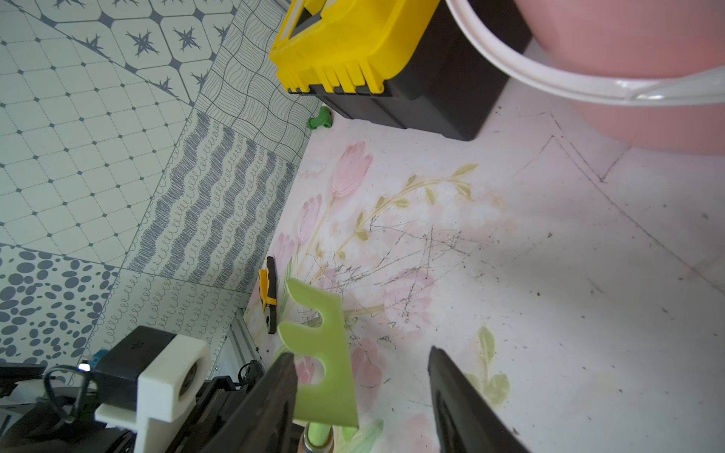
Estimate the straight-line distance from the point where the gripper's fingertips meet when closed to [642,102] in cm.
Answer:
14.8

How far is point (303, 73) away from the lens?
0.336 metres

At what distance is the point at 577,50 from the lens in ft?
0.390

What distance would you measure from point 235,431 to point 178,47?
27.68 inches

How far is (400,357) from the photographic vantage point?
266mm

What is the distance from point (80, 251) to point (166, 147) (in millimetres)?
244

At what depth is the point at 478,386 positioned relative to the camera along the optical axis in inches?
8.07

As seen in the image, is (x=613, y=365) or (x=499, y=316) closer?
(x=613, y=365)

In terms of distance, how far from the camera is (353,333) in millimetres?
327

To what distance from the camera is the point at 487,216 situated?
0.245m

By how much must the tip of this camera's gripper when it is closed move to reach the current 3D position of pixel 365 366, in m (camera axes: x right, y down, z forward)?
(0.007, 0.107, 0.200)

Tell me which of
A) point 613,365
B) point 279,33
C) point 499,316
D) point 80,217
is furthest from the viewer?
point 80,217

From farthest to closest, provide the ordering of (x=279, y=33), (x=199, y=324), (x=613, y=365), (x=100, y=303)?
(x=199, y=324), (x=100, y=303), (x=279, y=33), (x=613, y=365)

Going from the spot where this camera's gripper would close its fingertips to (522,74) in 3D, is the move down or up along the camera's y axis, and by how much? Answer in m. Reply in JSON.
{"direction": "up", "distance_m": 0.121}

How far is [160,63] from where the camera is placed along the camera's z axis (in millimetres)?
517

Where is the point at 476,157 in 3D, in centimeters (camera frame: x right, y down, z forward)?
(12.7, -6.4, 27.3)

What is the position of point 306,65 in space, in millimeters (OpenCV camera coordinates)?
(-65, -178, 312)

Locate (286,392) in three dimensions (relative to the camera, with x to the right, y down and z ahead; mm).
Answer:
(-25, 54, 86)

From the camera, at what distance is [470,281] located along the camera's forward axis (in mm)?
237

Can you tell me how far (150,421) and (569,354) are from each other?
0.261 meters

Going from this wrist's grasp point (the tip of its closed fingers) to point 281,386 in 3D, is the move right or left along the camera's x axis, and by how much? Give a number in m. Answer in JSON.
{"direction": "left", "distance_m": 0.025}

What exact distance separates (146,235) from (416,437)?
0.610m

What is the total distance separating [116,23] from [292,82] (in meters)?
0.392

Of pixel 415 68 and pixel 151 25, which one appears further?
pixel 151 25

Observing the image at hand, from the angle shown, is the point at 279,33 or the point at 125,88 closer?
the point at 279,33

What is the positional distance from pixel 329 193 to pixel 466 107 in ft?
0.974

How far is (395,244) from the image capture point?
321 mm
